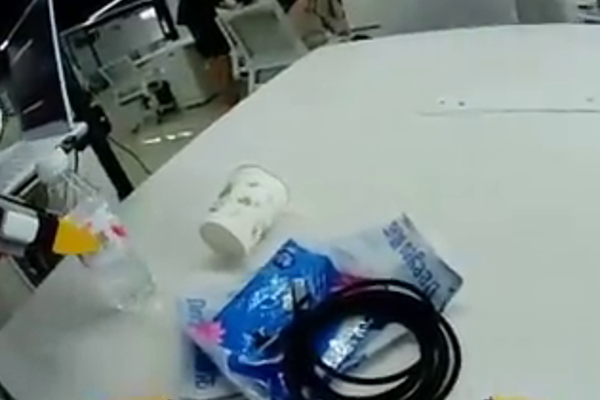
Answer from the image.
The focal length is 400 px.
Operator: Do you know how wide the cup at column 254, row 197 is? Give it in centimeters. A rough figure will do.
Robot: 6
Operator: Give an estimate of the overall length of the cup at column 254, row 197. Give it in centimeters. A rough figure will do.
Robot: 10
